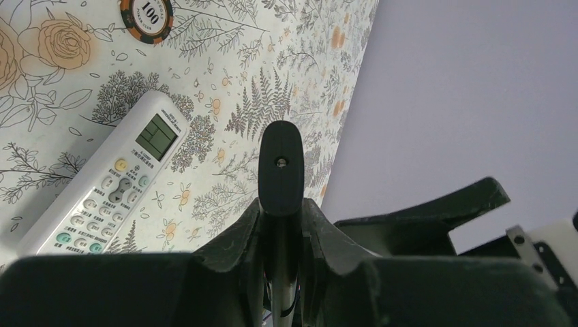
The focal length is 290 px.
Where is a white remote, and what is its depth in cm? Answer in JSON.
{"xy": [75, 229], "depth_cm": 17.9}
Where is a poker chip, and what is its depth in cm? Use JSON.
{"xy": [147, 13], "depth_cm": 19.8}
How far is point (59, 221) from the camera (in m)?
0.169
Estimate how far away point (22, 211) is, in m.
0.169
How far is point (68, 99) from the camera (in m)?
0.172
